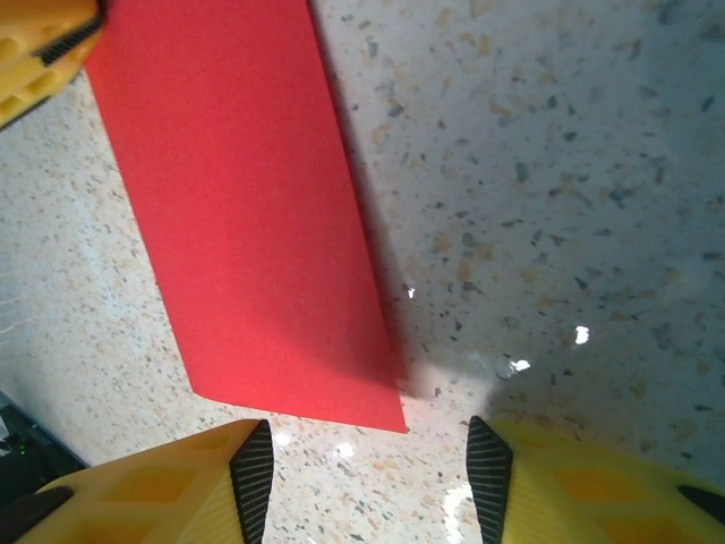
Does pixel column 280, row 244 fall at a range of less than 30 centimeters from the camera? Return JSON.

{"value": true}

